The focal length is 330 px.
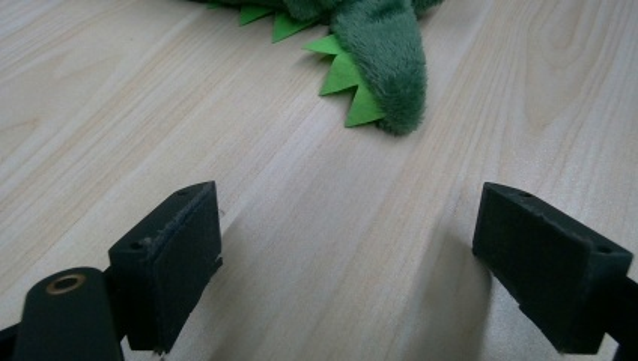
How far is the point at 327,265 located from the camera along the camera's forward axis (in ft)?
0.332

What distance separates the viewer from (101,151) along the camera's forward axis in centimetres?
12.1

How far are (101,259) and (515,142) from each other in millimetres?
149

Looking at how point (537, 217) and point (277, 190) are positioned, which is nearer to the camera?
point (537, 217)

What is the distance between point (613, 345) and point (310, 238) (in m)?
0.083

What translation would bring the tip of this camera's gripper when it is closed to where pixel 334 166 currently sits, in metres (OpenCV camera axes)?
(-0.004, -0.013, 0.004)

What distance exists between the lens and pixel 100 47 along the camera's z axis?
0.146 m

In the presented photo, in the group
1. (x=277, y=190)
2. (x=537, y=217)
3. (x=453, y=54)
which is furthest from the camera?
(x=453, y=54)

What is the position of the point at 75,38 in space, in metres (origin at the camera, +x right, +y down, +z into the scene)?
(-0.112, -0.066, 0.149)

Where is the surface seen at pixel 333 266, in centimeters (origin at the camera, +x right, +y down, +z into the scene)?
(0.4, 2.7, 10.1)

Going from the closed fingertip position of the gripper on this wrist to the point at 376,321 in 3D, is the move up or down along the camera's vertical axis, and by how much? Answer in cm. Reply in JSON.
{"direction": "down", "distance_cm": 3.3}

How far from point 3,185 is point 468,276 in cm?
16.0

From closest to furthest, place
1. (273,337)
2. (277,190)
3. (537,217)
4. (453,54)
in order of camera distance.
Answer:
(537,217) → (273,337) → (277,190) → (453,54)

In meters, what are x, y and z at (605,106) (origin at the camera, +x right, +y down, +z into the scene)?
(0.115, -0.030, 0.130)

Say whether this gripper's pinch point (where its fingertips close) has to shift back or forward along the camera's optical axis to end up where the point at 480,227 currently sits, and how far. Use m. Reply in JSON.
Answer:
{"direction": "back", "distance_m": 0.021}

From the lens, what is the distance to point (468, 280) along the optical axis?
0.325 ft

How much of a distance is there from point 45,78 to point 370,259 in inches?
6.01

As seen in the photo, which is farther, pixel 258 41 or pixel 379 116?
pixel 258 41

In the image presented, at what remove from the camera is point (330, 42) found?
13.1 cm

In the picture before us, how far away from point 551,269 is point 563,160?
0.072m

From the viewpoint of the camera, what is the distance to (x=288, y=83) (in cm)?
13.6

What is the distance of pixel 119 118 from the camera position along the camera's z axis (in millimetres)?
128

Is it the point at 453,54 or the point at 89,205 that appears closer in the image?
the point at 89,205

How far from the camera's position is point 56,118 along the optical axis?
0.419ft

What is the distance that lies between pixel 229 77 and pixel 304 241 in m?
0.078

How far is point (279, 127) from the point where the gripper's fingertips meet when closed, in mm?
39

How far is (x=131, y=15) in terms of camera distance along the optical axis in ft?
0.514
